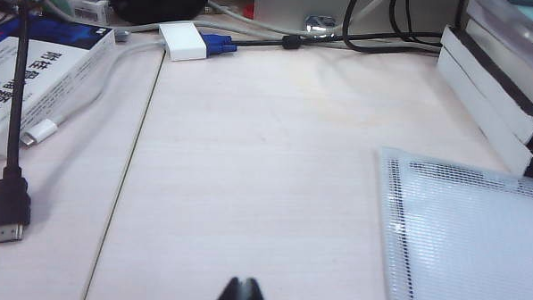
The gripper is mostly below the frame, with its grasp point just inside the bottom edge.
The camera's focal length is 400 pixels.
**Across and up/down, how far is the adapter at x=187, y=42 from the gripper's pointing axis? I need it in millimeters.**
96 mm to the left, 48 mm down

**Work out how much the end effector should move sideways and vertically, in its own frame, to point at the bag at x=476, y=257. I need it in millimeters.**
136 mm to the right, 126 mm down

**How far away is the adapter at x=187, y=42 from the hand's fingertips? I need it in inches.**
14.6 in

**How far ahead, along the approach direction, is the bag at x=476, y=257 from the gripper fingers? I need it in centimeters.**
13.2 cm

